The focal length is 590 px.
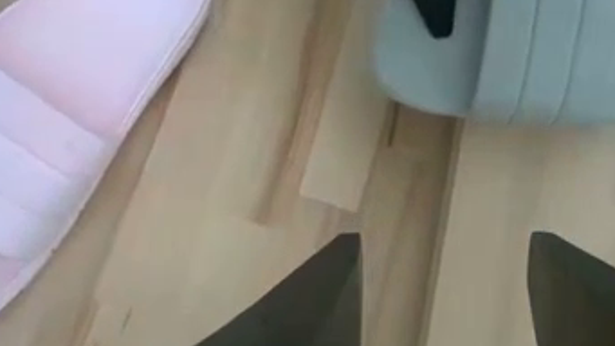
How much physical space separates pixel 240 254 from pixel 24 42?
166 mm

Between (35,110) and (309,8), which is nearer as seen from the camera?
(35,110)

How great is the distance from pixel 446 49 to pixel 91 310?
24.7 centimetres

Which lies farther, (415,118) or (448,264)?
(415,118)

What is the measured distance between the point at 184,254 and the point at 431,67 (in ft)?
0.603

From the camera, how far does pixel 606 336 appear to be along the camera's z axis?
2.82 inches

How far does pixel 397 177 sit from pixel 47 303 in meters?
0.221

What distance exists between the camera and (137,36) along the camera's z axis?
0.349m

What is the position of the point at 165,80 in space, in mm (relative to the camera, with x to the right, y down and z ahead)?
(-88, -60, 388)

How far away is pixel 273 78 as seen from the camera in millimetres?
396

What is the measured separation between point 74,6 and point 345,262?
302 mm

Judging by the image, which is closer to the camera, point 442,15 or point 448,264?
point 442,15

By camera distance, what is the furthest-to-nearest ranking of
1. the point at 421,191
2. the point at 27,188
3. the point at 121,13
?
the point at 421,191 → the point at 121,13 → the point at 27,188

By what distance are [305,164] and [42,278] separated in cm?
16.2

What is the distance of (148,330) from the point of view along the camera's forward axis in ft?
1.155

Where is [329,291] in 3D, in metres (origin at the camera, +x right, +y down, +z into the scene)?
(0.003, 0.016, 0.080)

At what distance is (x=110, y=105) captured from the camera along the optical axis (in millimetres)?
336

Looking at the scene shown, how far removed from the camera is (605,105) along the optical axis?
31.7 cm

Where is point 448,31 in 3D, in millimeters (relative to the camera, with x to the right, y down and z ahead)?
(79, -80, 318)

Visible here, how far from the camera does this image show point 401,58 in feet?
1.092

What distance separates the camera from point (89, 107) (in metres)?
0.330

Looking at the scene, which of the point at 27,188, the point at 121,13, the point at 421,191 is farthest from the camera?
the point at 421,191

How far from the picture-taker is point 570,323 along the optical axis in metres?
0.082
